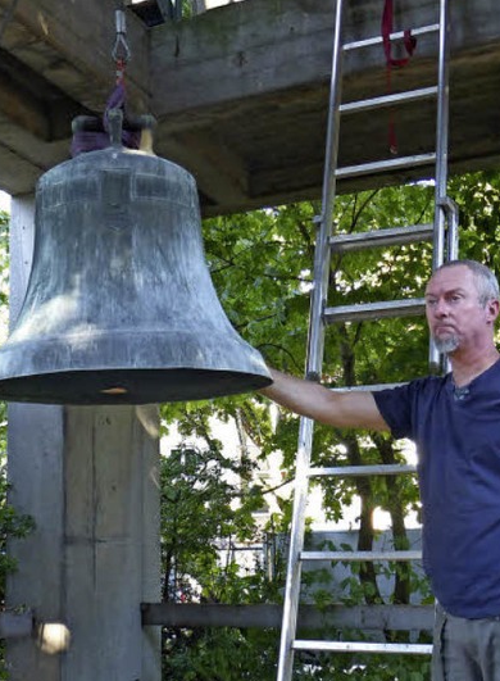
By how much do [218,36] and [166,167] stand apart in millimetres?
2630

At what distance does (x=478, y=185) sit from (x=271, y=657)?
11.0ft

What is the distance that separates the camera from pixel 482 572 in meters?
2.91

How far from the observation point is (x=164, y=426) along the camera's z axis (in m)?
8.55

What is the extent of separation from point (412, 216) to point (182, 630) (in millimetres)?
3435

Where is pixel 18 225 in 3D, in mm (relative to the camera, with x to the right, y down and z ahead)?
(-1387, -690, 5946)

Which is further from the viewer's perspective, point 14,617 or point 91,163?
point 14,617

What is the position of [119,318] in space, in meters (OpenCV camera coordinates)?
(-0.31, -0.05, 2.32)

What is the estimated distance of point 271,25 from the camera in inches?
195

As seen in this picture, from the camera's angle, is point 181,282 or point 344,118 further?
point 344,118

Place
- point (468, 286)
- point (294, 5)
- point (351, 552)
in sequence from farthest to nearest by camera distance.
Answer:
point (294, 5) > point (351, 552) > point (468, 286)

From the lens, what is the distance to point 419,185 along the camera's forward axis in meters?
7.35

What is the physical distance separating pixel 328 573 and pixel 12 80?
10.5 ft

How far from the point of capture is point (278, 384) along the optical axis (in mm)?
3414

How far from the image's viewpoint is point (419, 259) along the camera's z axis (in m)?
6.67

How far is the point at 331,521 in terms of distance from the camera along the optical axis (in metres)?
6.99

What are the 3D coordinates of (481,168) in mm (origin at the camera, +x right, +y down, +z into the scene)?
(1391, -1028, 6162)

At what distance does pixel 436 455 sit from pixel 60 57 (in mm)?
2533

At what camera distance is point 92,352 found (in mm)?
2233

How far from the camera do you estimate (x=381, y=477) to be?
6.36 meters

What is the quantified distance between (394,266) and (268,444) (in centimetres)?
149

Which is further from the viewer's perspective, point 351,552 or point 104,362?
point 351,552

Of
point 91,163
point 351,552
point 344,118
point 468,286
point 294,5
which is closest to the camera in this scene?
point 91,163
